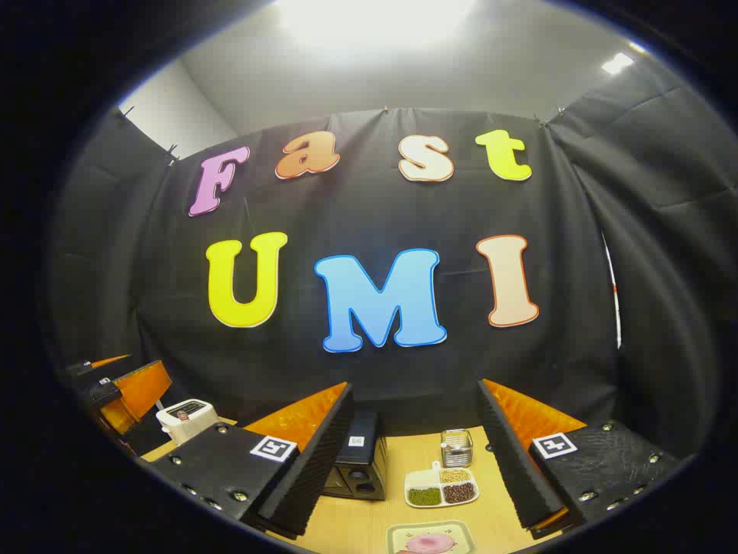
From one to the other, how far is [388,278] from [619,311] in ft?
2.566

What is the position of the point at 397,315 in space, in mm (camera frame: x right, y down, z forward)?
(73, 115, 643)

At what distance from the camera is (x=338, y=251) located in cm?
67.8

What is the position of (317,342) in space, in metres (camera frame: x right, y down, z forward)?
(-0.149, 0.204, 0.654)

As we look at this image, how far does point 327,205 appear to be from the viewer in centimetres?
69.9

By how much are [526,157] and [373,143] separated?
557 mm

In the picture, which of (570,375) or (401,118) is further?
(401,118)

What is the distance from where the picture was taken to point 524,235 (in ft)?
2.075

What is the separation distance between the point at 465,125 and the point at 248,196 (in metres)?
0.823

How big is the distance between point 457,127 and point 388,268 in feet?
2.148

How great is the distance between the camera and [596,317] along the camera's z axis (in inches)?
20.82

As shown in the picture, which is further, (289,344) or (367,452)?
(289,344)

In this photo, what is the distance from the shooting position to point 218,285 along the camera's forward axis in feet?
2.278

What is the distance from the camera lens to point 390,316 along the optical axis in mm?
640

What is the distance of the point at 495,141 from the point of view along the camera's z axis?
67.7 cm

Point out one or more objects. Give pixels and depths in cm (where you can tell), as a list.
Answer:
- small tray (396, 532)
- food (430, 543)
- oven (357, 460): 31.5 cm

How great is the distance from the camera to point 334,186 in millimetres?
706
